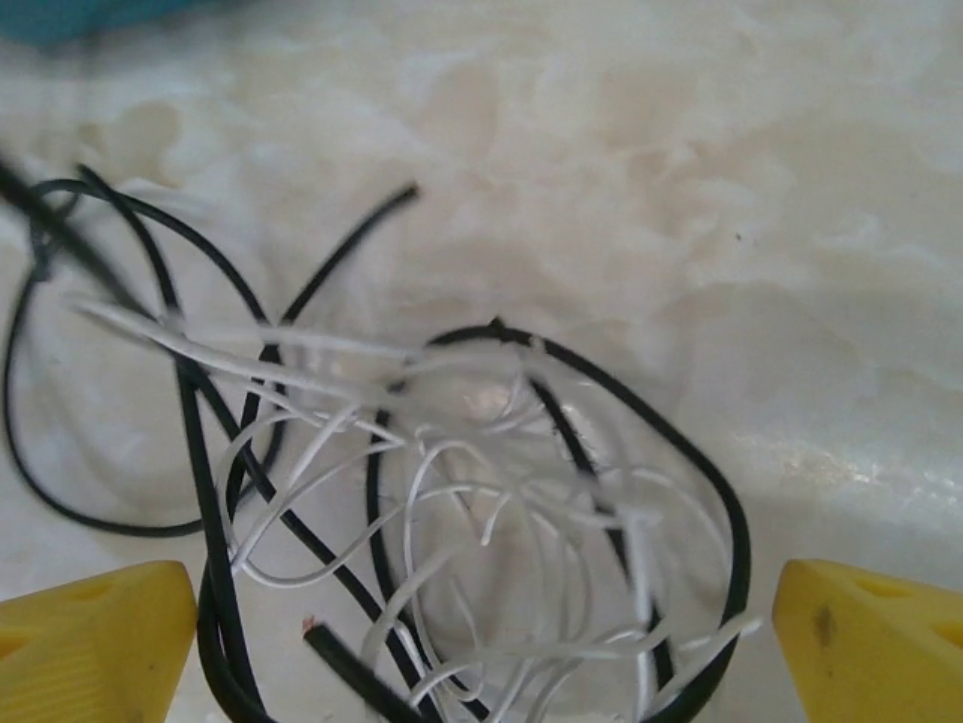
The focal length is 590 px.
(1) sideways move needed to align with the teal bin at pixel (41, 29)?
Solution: About 12.7 centimeters left.
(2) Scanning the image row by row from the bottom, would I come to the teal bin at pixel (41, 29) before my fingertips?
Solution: No.
